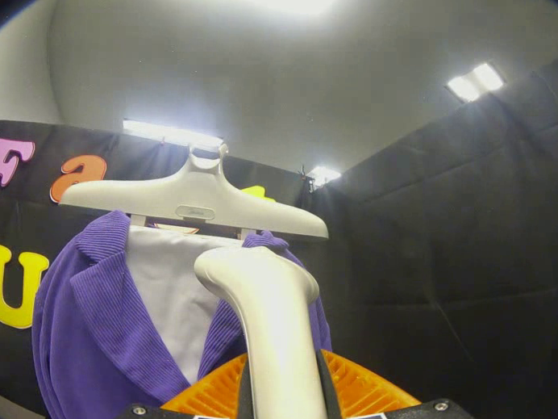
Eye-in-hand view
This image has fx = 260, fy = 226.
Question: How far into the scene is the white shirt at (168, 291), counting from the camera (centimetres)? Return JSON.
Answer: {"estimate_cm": 25.3}

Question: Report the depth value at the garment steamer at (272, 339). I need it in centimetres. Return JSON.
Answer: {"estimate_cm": 11.2}

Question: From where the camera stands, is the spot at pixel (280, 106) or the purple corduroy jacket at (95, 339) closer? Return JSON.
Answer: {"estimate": "purple corduroy jacket at (95, 339)"}

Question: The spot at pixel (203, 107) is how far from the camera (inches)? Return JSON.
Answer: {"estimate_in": 95.4}

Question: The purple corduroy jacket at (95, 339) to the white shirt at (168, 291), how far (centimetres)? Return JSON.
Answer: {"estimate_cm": 10.2}

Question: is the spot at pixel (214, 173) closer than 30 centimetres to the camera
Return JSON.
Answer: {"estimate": false}

